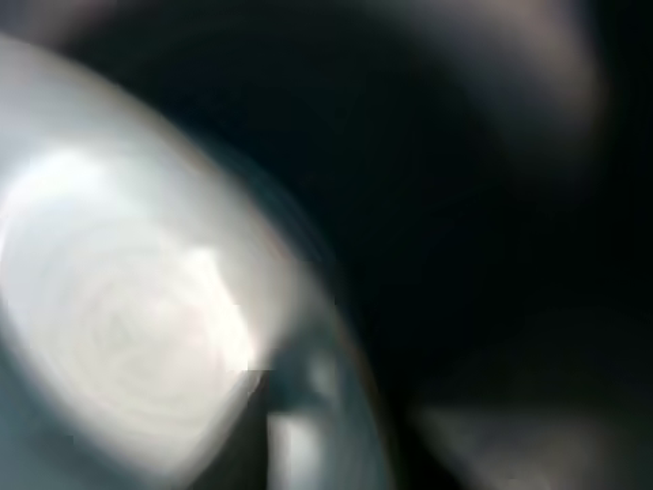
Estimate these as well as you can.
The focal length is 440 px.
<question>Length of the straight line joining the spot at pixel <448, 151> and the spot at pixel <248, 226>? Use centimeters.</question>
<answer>4.5 cm</answer>
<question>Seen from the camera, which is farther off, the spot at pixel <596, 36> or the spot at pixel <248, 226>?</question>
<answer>the spot at pixel <248, 226></answer>
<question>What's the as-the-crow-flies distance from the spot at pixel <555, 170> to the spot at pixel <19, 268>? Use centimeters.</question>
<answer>12.7 cm</answer>
